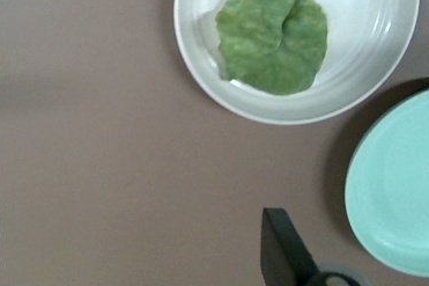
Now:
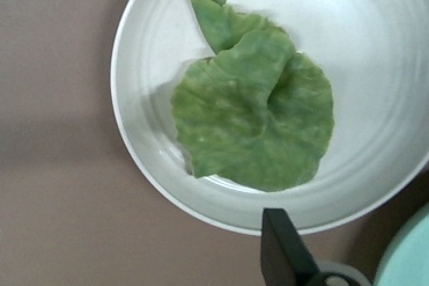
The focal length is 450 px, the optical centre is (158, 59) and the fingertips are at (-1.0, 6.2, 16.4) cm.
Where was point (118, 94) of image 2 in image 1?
[178, 14]
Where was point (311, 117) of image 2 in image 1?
[311, 40]
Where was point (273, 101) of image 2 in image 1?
[286, 26]
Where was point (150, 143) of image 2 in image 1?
[196, 53]
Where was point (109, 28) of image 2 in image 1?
out of view
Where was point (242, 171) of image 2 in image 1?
[260, 77]
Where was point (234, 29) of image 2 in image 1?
out of view
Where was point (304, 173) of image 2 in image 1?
[304, 80]
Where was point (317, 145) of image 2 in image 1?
[314, 62]
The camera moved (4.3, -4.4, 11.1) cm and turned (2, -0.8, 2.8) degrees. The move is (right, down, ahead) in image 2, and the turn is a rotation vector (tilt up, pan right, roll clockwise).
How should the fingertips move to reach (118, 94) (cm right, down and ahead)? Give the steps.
Match in image 1: (178, 14)
Lens distortion: small
Without the rotation = (178, 14) rotated by (-2, 0.8, -2.8) degrees = (182, 29)
Parallax in y = 29 − 94 = -65 px
Pixels from centre = 29 − 59 = -30 px
Depth = (focal length × move down − pixels from centre × move ahead) / parallax = (450 × (-4.4) − (-30) × 11.1) / (-65) = (-1980 − (-333)) / (-65) = -1647 / (-65) = 25.3 cm
Right of the camera = (x − centre x) × depth / focal length = (118 − 158) × 25.3 / 450 = -2.2 cm
Down from the camera = (y − centre y) × depth / focal length = (94 − 59) × 25.3 / 450 = 2.0 cm
From the fingertips = (right, down, depth) − fingertips = (-2.2, 2.0, 25.3) − (-1.0, 6.2, 16.4) = (-1.2, -4.2, 8.9) cm
Would closing now pinch that exact spot? no
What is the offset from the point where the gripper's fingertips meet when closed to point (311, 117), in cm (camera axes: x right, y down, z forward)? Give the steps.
Match in image 1: (311, 40)
Lens distortion: small
Without the rotation = (311, 40) rotated by (-2, 0.8, -2.8) degrees = (317, 48)
Parallax in y = 48 − 117 = -69 px
Pixels from centre = 48 − 59 = -11 px
Depth = (focal length × move down − pixels from centre × move ahead) / parallax = (450 × (-4.4) − (-11) × 11.1) / (-69) = (-1980 − (-122.1)) / (-69) = -1857.9 / (-69) = 26.9 cm
Right of the camera = (x − centre x) × depth / focal length = (311 − 158) × 26.9 / 450 = 9.1 cm
Down from the camera = (y − centre y) × depth / focal length = (117 − 59) × 26.9 / 450 = 3.5 cm
From the fingertips = (right, down, depth) − fingertips = (9.1, 3.5, 26.9) − (-1.0, 6.2, 16.4) = (10.1, -2.7, 10.5) cm
Would closing now pinch that exact spot? no
